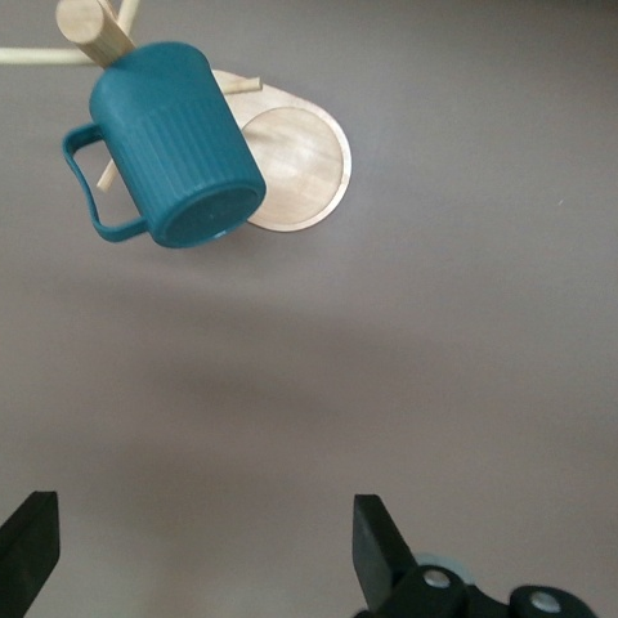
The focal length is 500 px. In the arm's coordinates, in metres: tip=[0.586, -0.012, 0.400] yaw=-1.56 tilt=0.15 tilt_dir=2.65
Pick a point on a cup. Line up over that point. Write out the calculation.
Cup: pixel (162, 116)
Spot straight below the gripper: (257, 290)
Gap right in the picture ≈ -0.039 m
Gap up in the picture ≈ 0.143 m
Picture right, in the arm's axes = (cos(yaw), sin(yaw)) = (cos(-1.56), sin(-1.56)) = (0.011, -1.000)
Picture up, in the arm's axes = (-sin(yaw), cos(yaw)) = (1.000, 0.011)
Move = gap right * picture right + gap up * picture up = -0.039 * (0.011, -1.000) + 0.143 * (1.000, 0.011) = (0.143, 0.041) m
Goal = tip + move = (0.586, -0.012) + (0.143, 0.041) = (0.729, 0.029) m
Length of the move = sqrt(0.143^2 + 0.041^2) = 0.149 m
Lined up before moving (within 0.02 m)? 0.149 >= 0.02, so no
